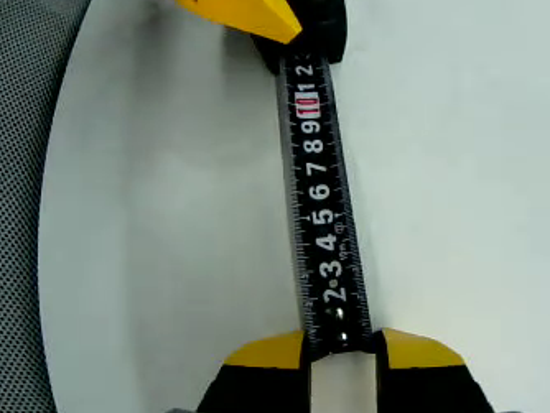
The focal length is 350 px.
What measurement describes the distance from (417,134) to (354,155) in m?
0.030

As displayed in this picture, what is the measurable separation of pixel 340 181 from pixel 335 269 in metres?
0.034

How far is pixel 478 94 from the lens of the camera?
0.138m

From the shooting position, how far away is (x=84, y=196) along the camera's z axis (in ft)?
0.594

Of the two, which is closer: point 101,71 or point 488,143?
point 488,143

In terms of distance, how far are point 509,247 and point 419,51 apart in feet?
0.345

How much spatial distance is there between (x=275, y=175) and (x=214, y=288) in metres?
0.057

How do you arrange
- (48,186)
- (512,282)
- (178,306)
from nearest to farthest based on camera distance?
1. (512,282)
2. (178,306)
3. (48,186)

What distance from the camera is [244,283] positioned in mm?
146

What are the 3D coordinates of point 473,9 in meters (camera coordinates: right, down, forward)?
(0.108, -0.111, 0.149)

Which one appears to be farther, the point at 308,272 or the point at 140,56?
the point at 140,56

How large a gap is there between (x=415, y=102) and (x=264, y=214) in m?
0.086

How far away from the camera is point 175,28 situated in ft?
0.644

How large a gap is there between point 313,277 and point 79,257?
5.26 inches

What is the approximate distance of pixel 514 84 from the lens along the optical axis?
0.440 feet

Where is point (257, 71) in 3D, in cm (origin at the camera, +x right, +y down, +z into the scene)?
(-1.1, -6.9, 17.1)

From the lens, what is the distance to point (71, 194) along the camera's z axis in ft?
0.606

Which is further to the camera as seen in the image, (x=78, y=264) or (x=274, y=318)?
(x=78, y=264)

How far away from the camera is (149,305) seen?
15.5 centimetres

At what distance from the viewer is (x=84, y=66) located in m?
0.213

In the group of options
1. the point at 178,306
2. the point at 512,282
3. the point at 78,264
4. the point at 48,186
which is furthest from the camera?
the point at 48,186

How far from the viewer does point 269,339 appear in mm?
103

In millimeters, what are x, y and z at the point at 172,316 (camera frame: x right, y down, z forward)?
(-49, 51, 151)
